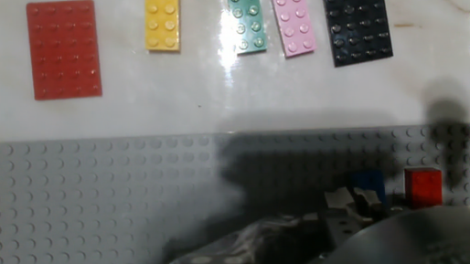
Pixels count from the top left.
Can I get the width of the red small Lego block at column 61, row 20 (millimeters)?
32
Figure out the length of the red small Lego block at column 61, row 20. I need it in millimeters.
47
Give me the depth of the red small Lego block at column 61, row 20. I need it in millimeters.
206
